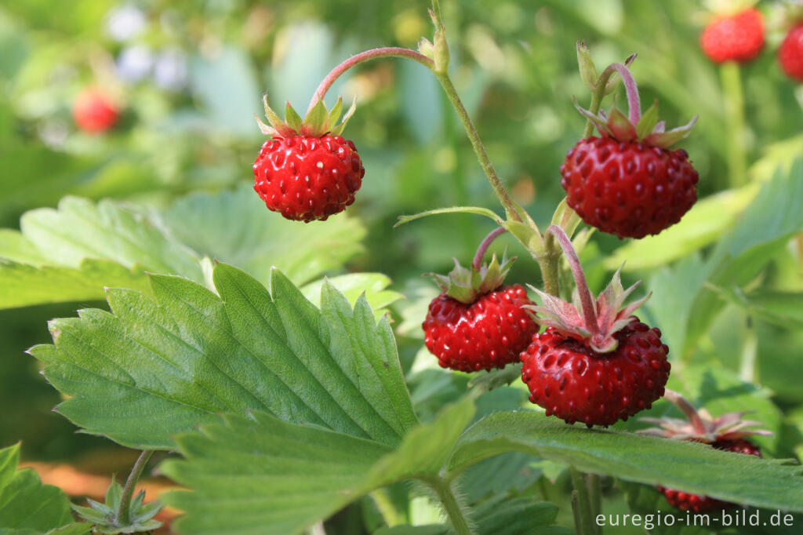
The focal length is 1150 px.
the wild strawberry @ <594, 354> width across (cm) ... 1.3
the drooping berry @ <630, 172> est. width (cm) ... 1.1
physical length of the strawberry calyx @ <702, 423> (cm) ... 1.4
